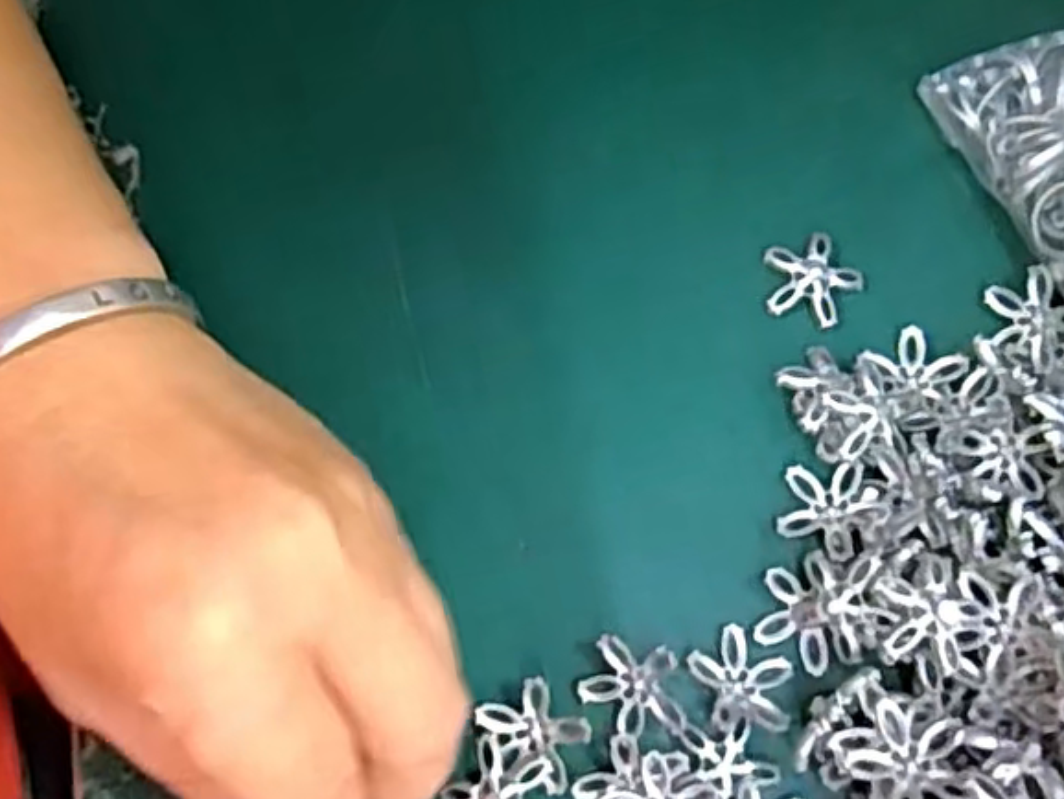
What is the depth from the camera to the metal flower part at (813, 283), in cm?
28.3
